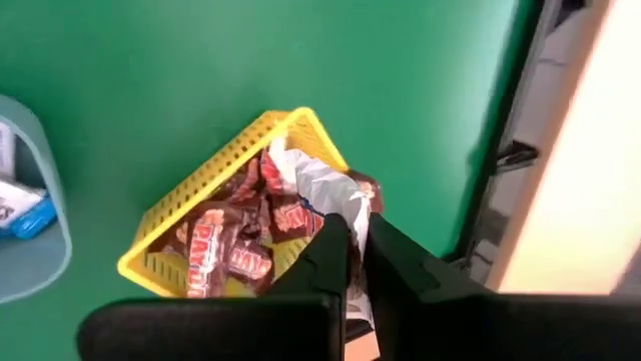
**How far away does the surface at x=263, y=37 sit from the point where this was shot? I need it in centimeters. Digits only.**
23.1

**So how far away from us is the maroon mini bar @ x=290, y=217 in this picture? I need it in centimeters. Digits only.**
23.7

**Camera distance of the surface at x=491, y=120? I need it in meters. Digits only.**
0.396

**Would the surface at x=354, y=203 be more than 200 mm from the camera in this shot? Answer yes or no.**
No

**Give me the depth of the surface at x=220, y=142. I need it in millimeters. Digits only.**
247

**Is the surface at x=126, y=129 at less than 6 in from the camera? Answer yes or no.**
No

